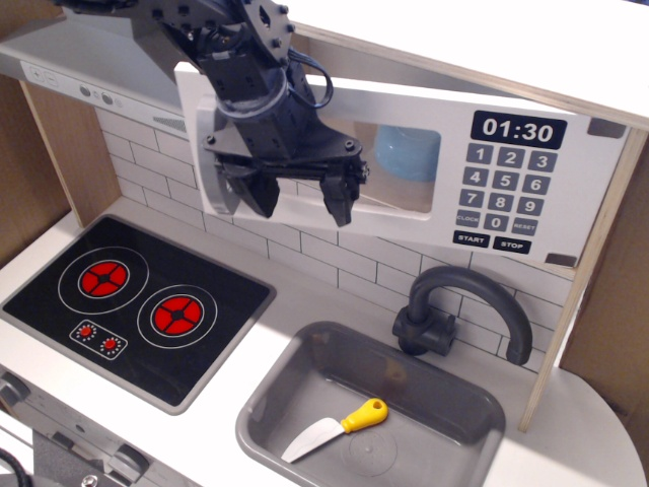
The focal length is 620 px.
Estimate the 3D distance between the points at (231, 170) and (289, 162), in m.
0.037
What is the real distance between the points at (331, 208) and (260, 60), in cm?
10.8
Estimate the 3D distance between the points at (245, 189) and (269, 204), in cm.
3.1
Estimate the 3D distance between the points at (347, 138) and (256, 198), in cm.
8.4
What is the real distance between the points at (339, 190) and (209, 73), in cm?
10.0
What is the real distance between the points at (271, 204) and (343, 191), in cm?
7.7
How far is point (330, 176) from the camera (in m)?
0.359
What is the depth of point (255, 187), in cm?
40.0
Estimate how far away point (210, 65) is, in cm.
30.7
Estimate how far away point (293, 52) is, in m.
0.343
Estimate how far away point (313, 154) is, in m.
0.351
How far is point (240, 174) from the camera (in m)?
0.384
